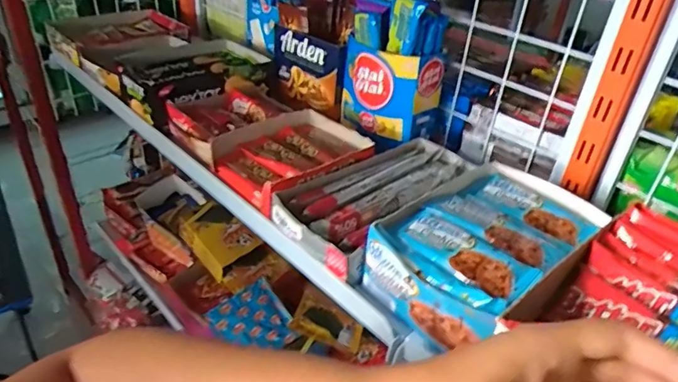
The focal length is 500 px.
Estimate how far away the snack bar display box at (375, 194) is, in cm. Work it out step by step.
Endpoints: (314, 259), (432, 142)
Physical span ≈ 18.2 cm
Apparent span = √((432 − 314)² + (259 − 142)²) = 166 px
Depth = focal length × physical span ÷ apparent span = 500 × 18.2 ÷ 166 = 54.8 cm
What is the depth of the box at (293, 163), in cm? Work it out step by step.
Endpoints: (215, 171), (373, 143)
Physical span ≈ 19.5 cm
Apparent span = √((373 − 215)² + (171 − 143)²) = 160 px
Depth = focal length × physical span ÷ apparent span = 500 × 19.5 ÷ 160 = 60.9 cm
